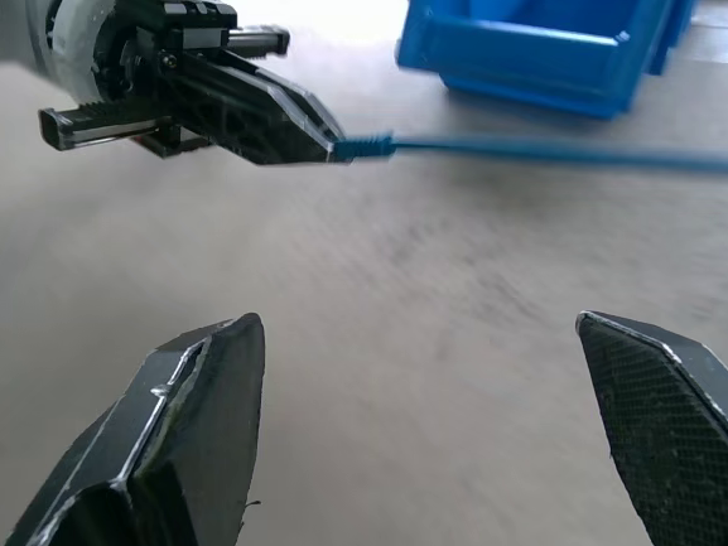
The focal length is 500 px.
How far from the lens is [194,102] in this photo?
179 millimetres

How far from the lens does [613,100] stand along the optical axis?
0.236m

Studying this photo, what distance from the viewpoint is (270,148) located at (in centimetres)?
17.6

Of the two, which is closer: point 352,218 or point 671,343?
point 671,343

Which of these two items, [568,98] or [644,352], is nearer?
[644,352]

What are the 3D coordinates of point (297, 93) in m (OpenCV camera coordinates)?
(-0.023, -0.062, 0.173)

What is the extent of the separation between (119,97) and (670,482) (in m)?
0.208

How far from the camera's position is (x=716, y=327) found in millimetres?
168

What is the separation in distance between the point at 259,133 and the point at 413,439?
4.63 inches

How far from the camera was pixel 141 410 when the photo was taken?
0.211 feet

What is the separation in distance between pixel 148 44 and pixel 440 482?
0.592ft

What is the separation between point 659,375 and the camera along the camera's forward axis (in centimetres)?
7.3

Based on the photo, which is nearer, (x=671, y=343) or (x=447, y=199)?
(x=671, y=343)

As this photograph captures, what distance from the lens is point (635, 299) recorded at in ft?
0.591

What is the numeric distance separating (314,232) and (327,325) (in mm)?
53

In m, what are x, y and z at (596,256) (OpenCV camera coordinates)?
(0.091, -0.006, 0.195)

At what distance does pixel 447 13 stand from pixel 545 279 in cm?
17.2

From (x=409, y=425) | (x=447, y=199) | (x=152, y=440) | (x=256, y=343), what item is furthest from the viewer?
(x=447, y=199)

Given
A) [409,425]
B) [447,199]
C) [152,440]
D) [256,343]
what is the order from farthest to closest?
1. [447,199]
2. [409,425]
3. [256,343]
4. [152,440]

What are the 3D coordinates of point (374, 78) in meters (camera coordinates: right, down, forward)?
(0.006, -0.115, 0.294)

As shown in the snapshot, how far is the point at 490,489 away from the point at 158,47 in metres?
0.185

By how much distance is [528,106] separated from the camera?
26.2 centimetres

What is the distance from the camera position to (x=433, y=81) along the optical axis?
28.6 cm
